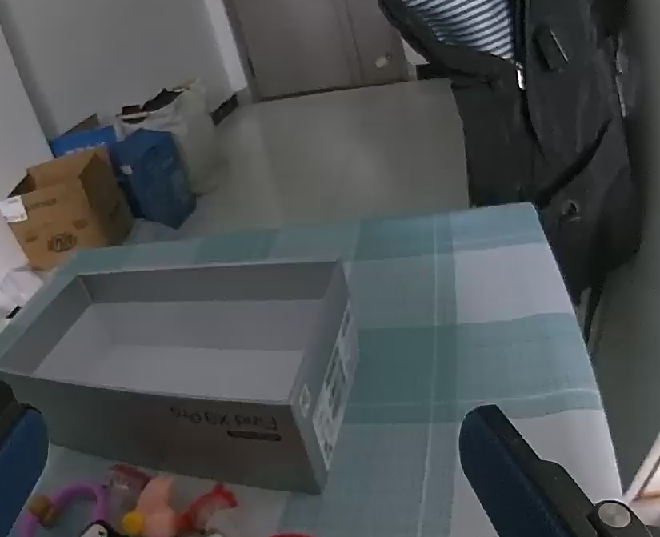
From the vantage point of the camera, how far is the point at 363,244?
37.2 cm

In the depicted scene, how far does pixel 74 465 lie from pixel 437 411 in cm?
19.7

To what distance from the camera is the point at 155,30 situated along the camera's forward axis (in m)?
1.766

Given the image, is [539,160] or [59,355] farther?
[539,160]

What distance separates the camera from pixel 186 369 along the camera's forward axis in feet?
0.947

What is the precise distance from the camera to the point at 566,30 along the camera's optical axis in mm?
325

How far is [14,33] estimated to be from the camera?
1075 millimetres

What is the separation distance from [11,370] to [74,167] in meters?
1.030

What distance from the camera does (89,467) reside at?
23.0 centimetres

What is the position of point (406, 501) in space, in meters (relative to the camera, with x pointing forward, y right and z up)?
(0.192, 0.035, -0.098)

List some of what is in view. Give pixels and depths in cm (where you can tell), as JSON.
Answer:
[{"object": "empty grey box", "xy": [163, 414], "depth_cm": 19.2}, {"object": "purple ring bracelet", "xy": [60, 526]}]

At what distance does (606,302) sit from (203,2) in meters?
2.324

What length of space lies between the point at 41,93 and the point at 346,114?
1.242m

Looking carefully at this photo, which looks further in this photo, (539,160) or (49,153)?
(49,153)

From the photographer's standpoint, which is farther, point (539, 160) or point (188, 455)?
point (539, 160)

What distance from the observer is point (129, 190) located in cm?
123.3

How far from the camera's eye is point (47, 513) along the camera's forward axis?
19.9 centimetres

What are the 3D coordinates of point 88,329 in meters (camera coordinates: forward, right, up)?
(0.300, -0.160, -0.041)
